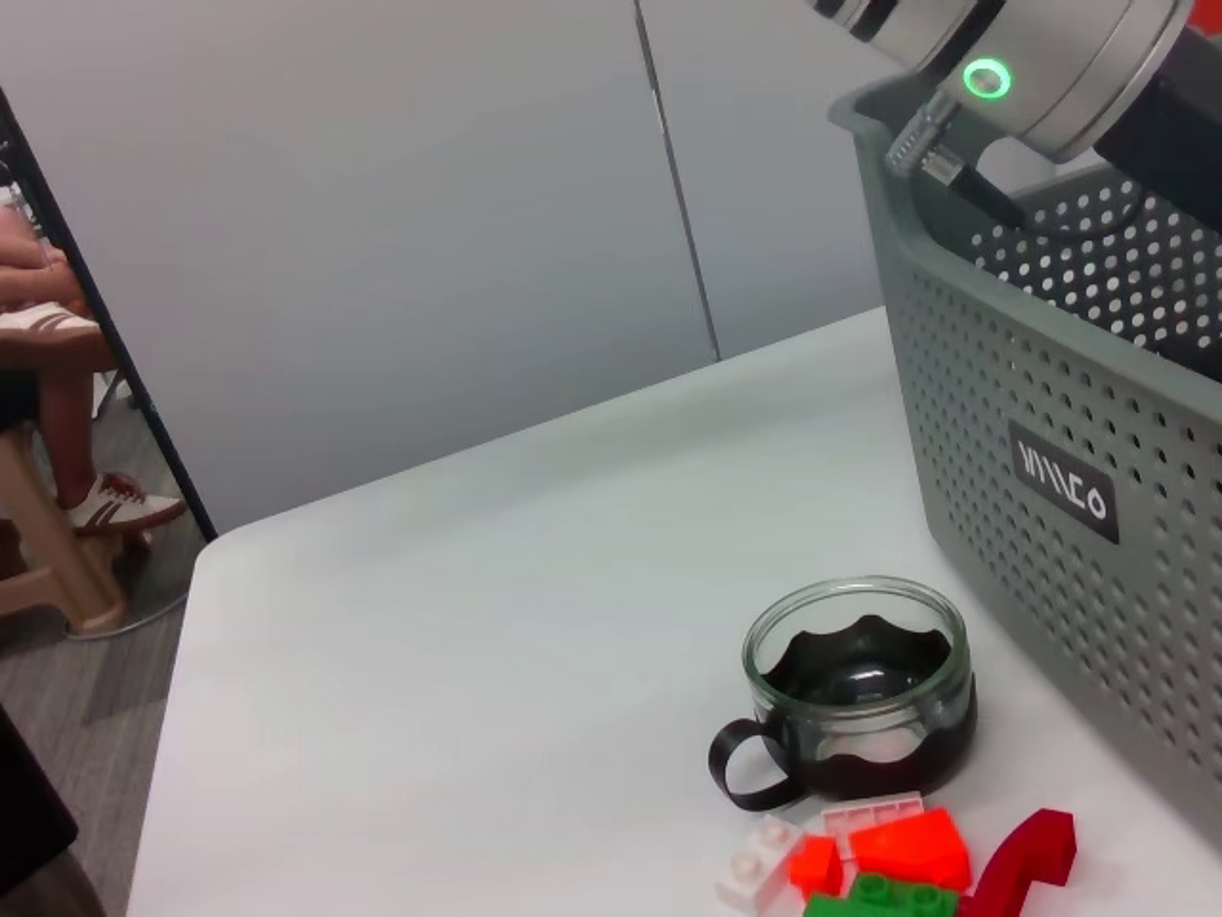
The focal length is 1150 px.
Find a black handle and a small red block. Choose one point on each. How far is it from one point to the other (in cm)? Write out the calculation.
Black handle: at (739, 730), depth ≈ 38.1 cm
Small red block: at (816, 870), depth ≈ 35.7 cm
Gap in the image plane ≈ 4.2 cm
Depth gap = 38.1 − 35.7 = 2.4 cm
Straight-line distance = √(gap in the image plane² + depth gap²) = √(4.2² + 2.4²) = 4.8 cm
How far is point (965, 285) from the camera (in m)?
0.356
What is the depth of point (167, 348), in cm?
80.4
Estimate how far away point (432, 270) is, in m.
0.792
